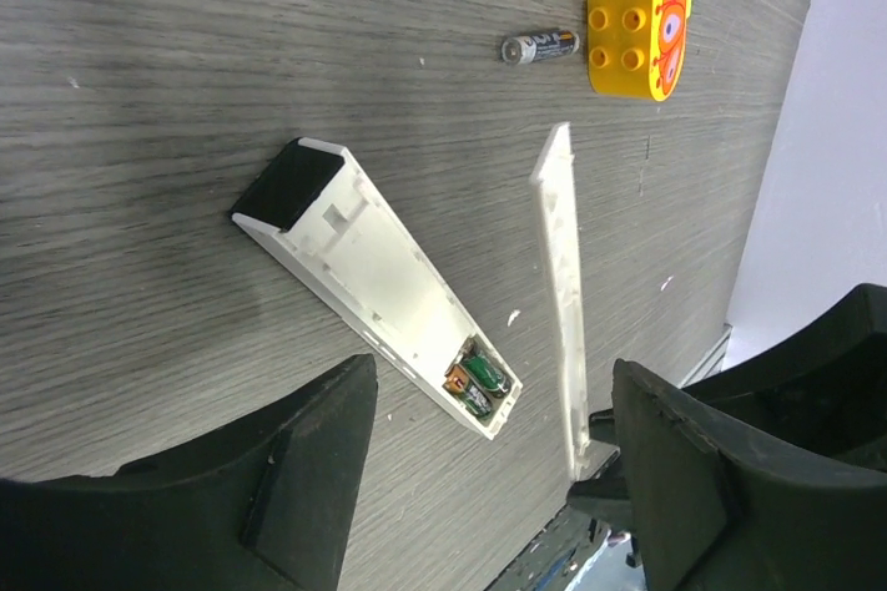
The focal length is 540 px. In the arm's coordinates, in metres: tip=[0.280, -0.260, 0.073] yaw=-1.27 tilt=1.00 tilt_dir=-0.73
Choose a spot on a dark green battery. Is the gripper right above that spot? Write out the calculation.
Dark green battery: at (488, 374)
Going straight down, the gripper lands at: (397, 330)
Offset right in the image ≈ 0.049 m
Offset up in the image ≈ -0.042 m
Image right, in the arm's axes = (cos(yaw), sin(yaw)) = (cos(-1.27), sin(-1.27)) = (0.296, -0.955)
Image up, in the arm's axes = (-sin(yaw), cos(yaw)) = (0.955, 0.296)
Move = offset right × image right + offset up × image up = 0.049 × (0.296, -0.955) + (-0.042) × (0.955, 0.296) = (-0.026, -0.059) m
Goal = tip + move = (0.280, -0.260) + (-0.026, -0.059) = (0.254, -0.319) m
Length of the move = √((-0.026)² + (-0.059)²) = 0.064 m
Lined up (within 0.02 m)? 0.064 ≥ 0.02, so no
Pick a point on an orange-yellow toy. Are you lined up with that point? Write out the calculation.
Orange-yellow toy: at (635, 40)
Going straight down, the gripper lands at: (397, 330)
Offset right in the image ≈ 0.142 m
Offset up in the image ≈ 0.085 m
Image right, in the arm's axes = (cos(yaw), sin(yaw)) = (cos(-1.27), sin(-1.27)) = (0.296, -0.955)
Image up, in the arm's axes = (-sin(yaw), cos(yaw)) = (0.955, 0.296)
Move = offset right × image right + offset up × image up = 0.142 × (0.296, -0.955) + 0.085 × (0.955, 0.296) = (0.123, -0.110) m
Goal = tip + move = (0.280, -0.260) + (0.123, -0.110) = (0.403, -0.370) m
Length of the move = √(0.123² + (-0.110)²) = 0.165 m
Lined up (within 0.02 m)? 0.165 ≥ 0.02, so no
